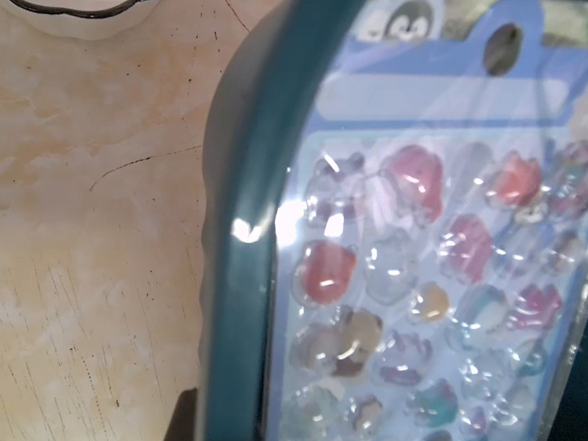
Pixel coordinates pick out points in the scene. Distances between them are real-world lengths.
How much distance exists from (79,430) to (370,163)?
19.7 cm

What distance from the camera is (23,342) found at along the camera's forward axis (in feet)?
0.574

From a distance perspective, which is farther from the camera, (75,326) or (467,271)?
(75,326)

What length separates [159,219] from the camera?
21.6 centimetres

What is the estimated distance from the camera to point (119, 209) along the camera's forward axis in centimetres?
20.6

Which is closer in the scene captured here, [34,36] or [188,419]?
[188,419]

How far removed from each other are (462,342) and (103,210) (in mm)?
178

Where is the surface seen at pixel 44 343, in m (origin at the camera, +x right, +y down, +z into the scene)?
(-0.132, 0.062, 0.180)

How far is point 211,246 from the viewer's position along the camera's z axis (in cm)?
6.6

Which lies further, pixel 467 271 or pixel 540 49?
pixel 467 271

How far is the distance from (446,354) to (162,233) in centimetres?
15.3

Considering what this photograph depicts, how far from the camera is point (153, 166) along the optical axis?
0.218 meters

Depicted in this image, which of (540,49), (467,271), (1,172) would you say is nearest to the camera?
(540,49)

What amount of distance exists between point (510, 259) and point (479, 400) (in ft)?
0.158

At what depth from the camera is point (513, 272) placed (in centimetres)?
13.0

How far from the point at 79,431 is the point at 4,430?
1.45 inches

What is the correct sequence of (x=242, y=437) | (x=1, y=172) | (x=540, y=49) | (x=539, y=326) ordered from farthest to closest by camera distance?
(x=1, y=172), (x=539, y=326), (x=540, y=49), (x=242, y=437)

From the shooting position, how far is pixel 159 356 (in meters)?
0.207

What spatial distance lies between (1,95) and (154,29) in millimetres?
101

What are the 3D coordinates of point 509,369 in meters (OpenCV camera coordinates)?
(0.067, 0.045, 0.145)

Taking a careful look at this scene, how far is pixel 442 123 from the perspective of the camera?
0.312ft

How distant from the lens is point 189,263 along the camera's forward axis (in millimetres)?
222

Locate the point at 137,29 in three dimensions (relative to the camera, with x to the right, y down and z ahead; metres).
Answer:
(-0.100, -0.116, 0.223)
